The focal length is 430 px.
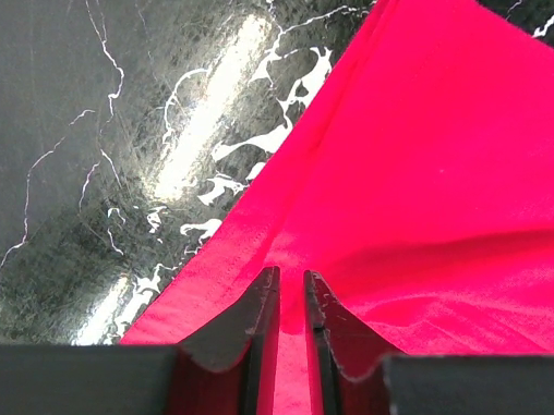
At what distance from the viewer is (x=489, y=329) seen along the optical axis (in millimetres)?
173

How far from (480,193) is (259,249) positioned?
89 mm

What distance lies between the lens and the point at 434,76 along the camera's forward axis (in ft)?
0.458

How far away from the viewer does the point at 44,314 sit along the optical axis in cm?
21.5

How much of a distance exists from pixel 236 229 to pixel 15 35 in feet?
0.356

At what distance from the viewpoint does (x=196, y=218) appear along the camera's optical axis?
0.180 meters

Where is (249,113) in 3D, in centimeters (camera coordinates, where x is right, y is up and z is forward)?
(-1.0, 3.5, 16.0)

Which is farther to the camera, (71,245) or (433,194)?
(71,245)

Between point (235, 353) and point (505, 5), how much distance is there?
0.440ft

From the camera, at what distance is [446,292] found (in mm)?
163

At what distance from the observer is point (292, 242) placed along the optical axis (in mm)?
171

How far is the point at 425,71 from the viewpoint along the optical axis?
0.139 m

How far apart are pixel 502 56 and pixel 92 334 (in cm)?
21.6

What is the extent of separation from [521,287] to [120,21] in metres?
0.178

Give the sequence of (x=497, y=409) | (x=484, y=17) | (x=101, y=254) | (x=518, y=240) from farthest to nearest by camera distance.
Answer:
(x=101, y=254), (x=518, y=240), (x=484, y=17), (x=497, y=409)

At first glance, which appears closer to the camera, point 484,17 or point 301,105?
point 484,17

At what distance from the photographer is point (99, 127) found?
171mm

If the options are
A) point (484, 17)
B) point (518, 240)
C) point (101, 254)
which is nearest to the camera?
point (484, 17)

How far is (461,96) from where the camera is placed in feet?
0.460

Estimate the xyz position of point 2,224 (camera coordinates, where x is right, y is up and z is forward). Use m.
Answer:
(-0.124, -0.008, 0.197)

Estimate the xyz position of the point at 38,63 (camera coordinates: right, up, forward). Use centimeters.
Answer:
(-8.9, 5.4, 16.5)

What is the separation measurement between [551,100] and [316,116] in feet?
0.258

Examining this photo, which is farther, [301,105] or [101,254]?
[101,254]
